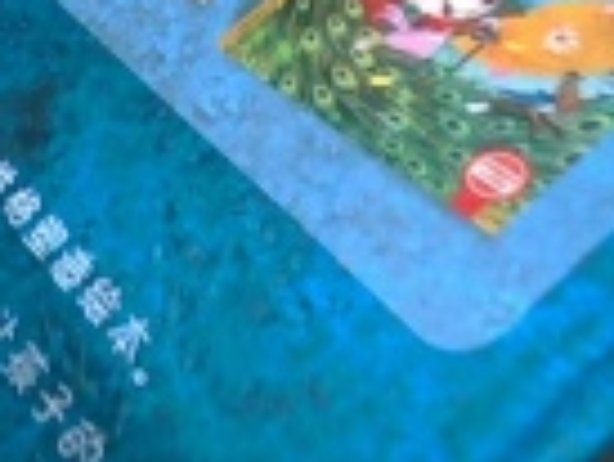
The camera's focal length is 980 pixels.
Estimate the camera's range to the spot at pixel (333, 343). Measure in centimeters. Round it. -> About 9 centimeters
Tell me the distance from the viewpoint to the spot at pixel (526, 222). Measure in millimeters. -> About 90 millimeters
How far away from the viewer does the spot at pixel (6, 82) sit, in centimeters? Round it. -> About 10 centimeters
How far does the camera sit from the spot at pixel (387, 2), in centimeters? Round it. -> About 11 centimeters
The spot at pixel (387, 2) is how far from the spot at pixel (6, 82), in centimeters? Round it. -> About 4 centimeters
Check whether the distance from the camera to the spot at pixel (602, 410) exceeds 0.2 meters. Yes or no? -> No
